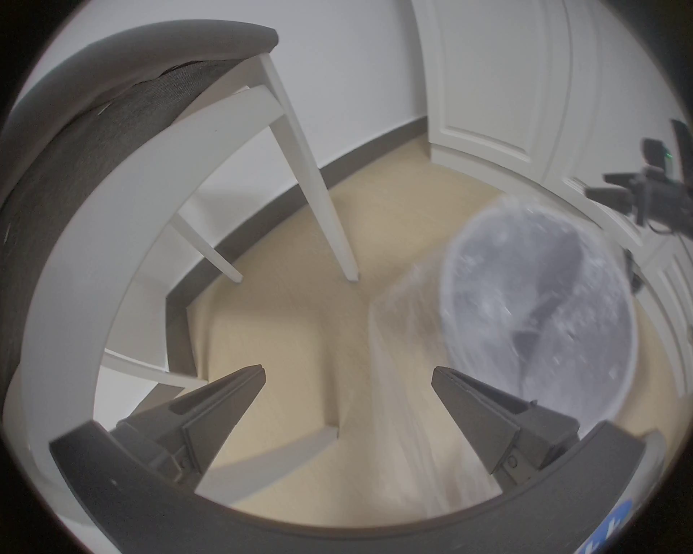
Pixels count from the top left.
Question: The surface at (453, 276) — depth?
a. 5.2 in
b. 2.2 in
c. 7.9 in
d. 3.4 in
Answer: a. 5.2 in

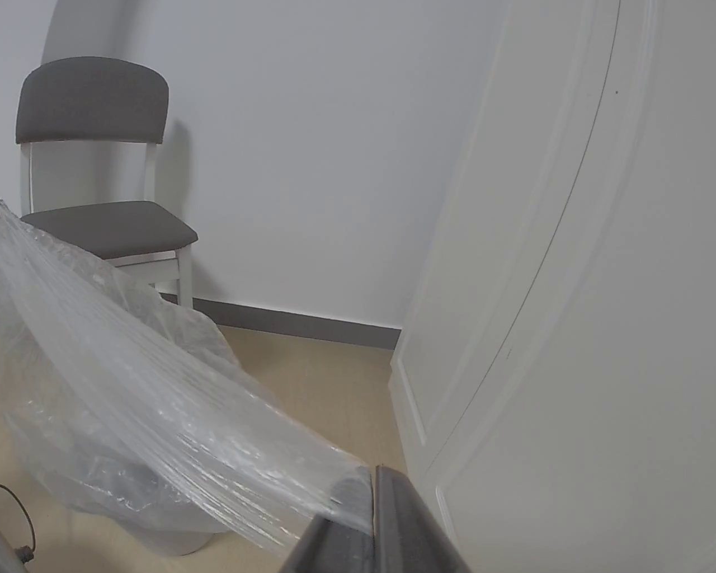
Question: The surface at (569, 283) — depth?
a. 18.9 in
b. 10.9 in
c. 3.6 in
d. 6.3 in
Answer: b. 10.9 in

